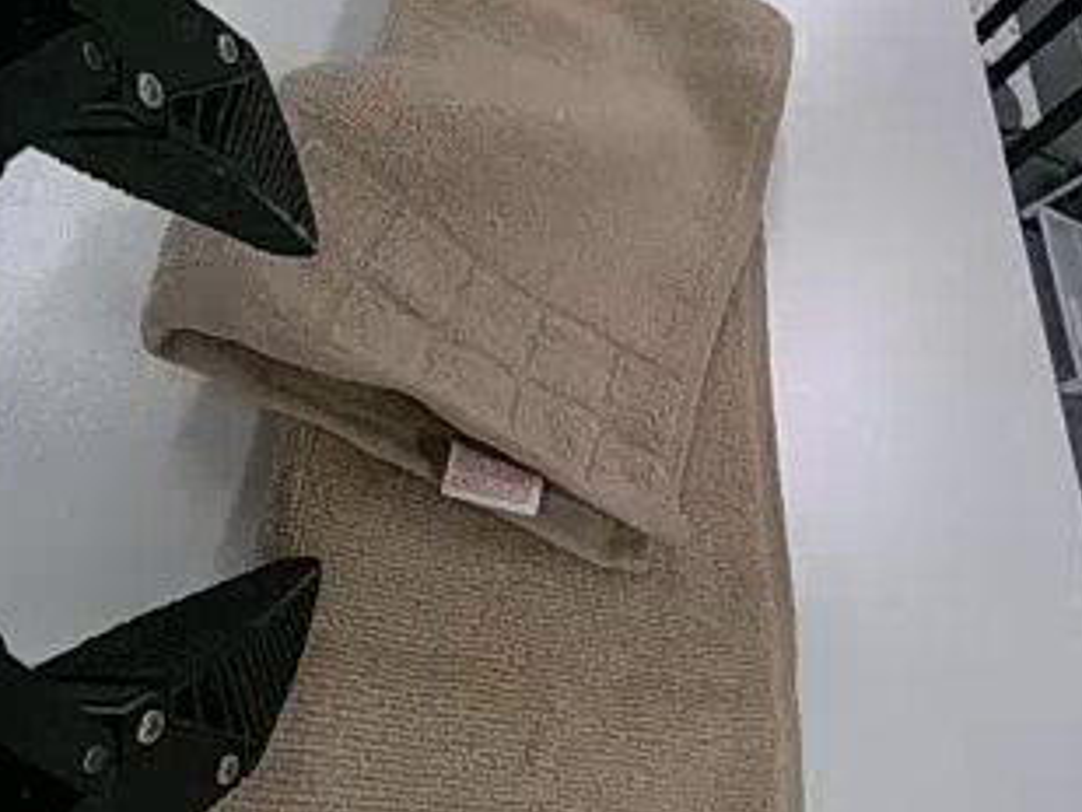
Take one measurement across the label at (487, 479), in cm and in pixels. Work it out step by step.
Actual span ≈ 2.8 cm
Edge pixels: (447, 467), (540, 496)
Span in pixels = √((540 − 447)² + (496 − 467)²) = 97 px
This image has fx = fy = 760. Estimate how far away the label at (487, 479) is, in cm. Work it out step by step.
Distance from the camera = focal length × actual span ÷ span in pixels = 760 × 2.8 ÷ 97 = 21.9 cm
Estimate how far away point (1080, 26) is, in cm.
273.9
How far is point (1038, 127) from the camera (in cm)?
195.7
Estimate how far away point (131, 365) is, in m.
0.207
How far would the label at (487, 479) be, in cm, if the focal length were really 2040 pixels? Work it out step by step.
Distance from the camera = focal length × actual span ÷ span in pixels = 2040 × 2.8 ÷ 97 = 58.9 cm
